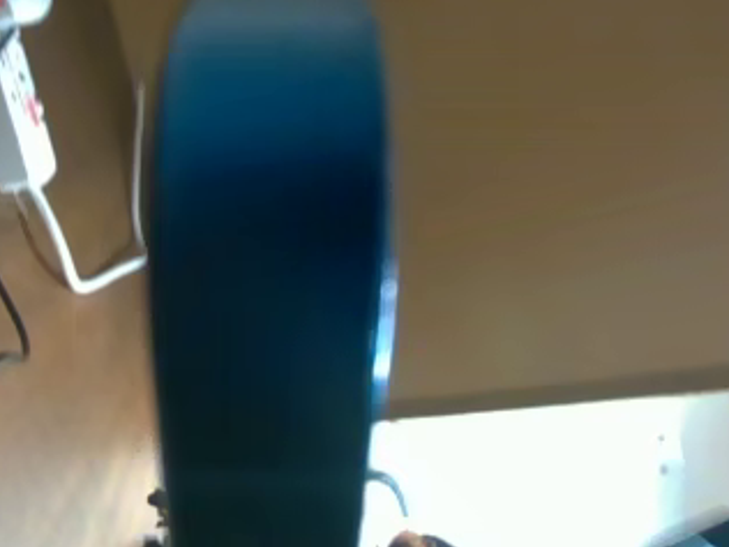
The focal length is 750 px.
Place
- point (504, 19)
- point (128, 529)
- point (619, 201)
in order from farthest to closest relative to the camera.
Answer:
point (619, 201), point (504, 19), point (128, 529)

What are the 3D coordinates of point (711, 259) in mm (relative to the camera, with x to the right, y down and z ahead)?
(395, -15, 906)

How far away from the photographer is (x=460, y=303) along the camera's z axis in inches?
36.05

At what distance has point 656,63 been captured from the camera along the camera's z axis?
0.84 meters

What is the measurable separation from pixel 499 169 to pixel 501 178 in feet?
0.04

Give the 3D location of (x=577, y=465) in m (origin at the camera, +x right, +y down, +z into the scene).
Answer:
(0.737, 0.672, 2.705)

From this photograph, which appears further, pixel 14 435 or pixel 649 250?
pixel 649 250

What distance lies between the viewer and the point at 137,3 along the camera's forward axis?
0.82m

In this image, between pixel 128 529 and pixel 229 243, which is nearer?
pixel 229 243

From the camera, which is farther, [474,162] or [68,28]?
[474,162]

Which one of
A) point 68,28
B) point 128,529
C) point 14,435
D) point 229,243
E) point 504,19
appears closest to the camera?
point 229,243

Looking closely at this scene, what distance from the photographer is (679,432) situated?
8.940 ft

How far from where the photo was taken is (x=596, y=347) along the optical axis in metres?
0.94

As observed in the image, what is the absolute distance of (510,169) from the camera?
0.87 meters

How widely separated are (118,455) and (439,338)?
44.4cm

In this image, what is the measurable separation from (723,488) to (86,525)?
2760mm

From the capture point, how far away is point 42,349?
0.50 m

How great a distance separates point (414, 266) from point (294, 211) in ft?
2.80

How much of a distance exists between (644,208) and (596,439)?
1.97 metres

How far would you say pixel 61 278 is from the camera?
54.8 centimetres

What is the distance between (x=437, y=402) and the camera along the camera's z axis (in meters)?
0.96

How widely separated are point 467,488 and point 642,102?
209.0 cm

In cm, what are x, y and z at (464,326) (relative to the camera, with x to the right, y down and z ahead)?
(11.8, 6.5, 92.6)
